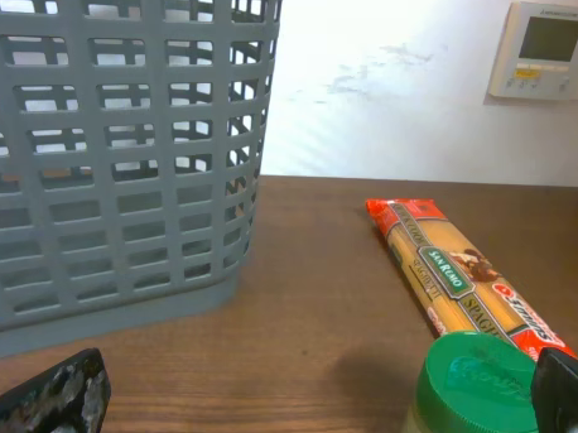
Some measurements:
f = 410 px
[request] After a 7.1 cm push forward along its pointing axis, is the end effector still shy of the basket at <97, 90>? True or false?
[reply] true
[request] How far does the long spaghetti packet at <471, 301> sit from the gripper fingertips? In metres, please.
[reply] 0.286 m
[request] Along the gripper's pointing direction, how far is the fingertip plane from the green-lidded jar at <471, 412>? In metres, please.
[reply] 0.066 m
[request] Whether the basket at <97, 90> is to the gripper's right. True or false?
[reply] false
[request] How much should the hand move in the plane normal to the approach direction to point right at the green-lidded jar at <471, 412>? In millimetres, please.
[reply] right: 70 mm, then down: 91 mm
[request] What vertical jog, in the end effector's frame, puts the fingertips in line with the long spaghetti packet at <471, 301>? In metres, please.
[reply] down: 0.137 m
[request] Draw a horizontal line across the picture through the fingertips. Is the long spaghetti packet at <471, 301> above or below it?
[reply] above
